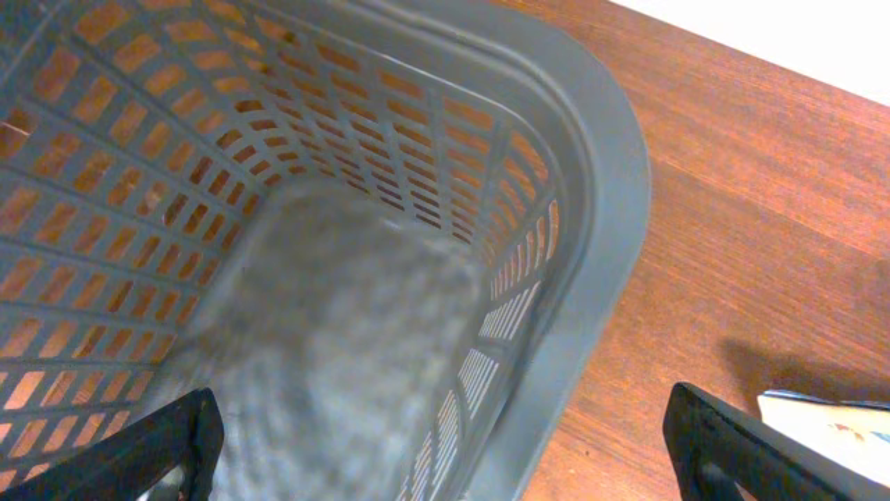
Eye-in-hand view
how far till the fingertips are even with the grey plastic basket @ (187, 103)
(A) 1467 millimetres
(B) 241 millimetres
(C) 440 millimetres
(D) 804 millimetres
(B)

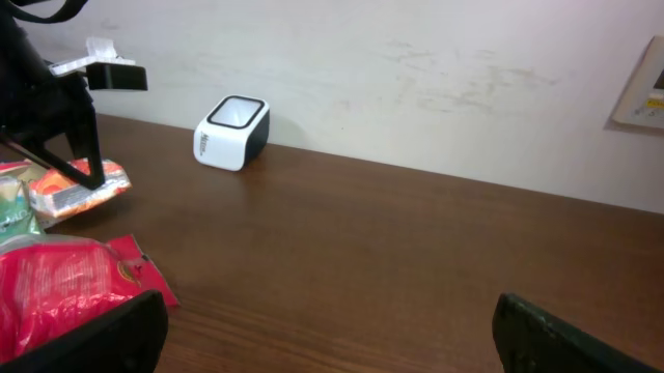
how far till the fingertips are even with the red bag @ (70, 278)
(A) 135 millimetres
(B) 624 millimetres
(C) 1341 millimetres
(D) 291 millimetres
(A)

